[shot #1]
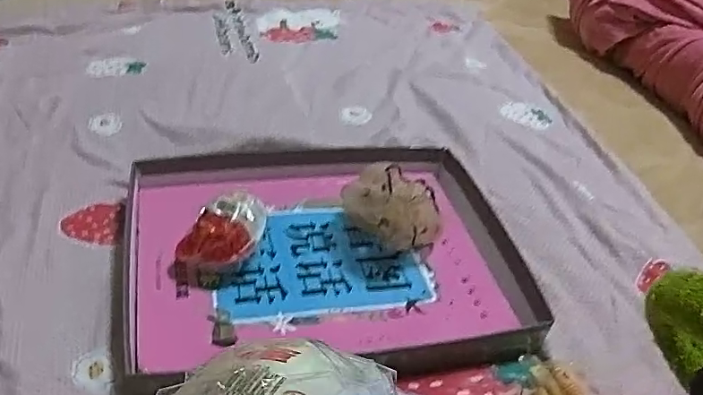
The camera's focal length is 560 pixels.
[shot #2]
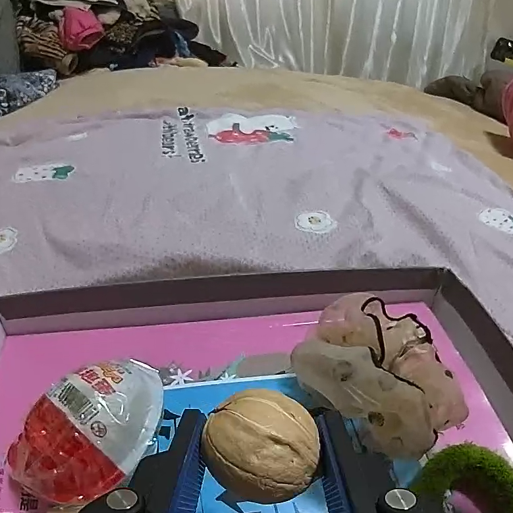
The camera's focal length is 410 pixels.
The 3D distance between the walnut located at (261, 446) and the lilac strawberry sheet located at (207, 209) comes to 27.8 centimeters.
